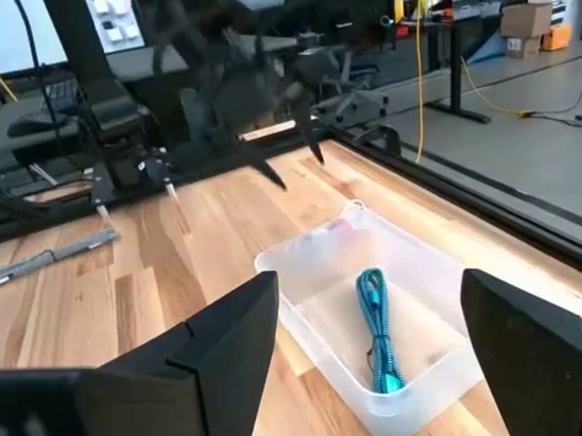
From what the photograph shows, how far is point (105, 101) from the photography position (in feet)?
1.986

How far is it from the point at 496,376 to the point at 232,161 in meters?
0.670

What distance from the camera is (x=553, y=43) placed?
3994 mm

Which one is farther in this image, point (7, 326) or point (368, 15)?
point (368, 15)

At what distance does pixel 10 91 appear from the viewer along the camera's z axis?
2424 millimetres

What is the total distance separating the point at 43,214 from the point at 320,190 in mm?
424

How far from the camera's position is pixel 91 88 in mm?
590

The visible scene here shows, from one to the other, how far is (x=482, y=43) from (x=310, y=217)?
14.144 ft

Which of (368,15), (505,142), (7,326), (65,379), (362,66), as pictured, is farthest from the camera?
(362,66)

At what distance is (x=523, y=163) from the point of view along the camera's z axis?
2263 mm

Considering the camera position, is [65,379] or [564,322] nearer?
[65,379]

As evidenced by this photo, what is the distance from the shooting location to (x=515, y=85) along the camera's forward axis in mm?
3581

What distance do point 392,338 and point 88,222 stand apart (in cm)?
50.5

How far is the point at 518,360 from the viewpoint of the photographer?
73 millimetres

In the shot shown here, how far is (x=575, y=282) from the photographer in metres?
0.342

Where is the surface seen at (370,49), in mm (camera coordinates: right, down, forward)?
(503, -1057, 2424)

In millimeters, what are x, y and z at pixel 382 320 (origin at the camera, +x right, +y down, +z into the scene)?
(81, 89, 338)

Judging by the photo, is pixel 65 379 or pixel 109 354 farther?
pixel 109 354

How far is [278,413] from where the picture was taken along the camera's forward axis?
0.980 ft

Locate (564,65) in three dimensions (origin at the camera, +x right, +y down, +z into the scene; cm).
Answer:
(288.3, -161.6, 383.0)

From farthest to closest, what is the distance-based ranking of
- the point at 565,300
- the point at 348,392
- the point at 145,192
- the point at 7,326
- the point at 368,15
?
1. the point at 368,15
2. the point at 145,192
3. the point at 7,326
4. the point at 565,300
5. the point at 348,392

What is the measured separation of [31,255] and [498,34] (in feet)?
15.157

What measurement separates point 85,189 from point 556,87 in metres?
3.973
